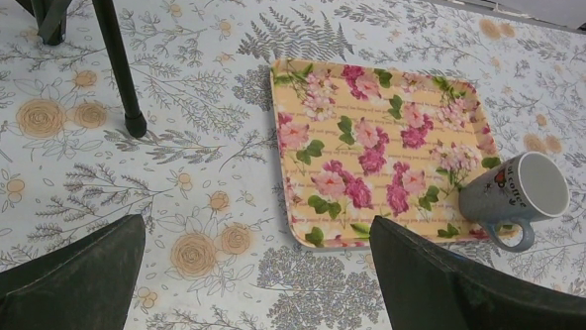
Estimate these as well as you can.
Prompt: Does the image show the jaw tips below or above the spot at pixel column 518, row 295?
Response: Above.

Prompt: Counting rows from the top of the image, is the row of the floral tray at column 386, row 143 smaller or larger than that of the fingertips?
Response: Smaller.

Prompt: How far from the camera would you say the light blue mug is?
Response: ~14.4 inches.

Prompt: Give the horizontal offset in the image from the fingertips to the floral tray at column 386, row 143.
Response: Right 5.7 inches.

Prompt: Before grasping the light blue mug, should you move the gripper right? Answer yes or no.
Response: Yes.

